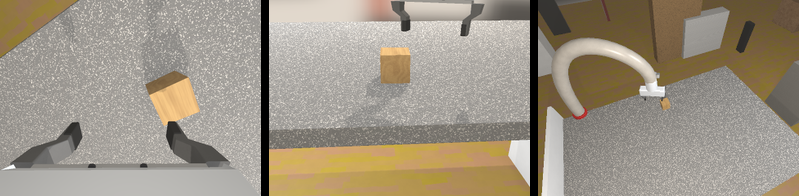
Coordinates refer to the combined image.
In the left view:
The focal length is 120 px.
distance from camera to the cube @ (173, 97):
159 millimetres.
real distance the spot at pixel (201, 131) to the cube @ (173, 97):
139 millimetres.
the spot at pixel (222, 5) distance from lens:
166 millimetres.
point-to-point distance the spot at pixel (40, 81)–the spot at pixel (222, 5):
304 millimetres.
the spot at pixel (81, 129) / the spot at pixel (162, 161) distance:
195 millimetres.
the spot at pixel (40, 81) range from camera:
210 millimetres.
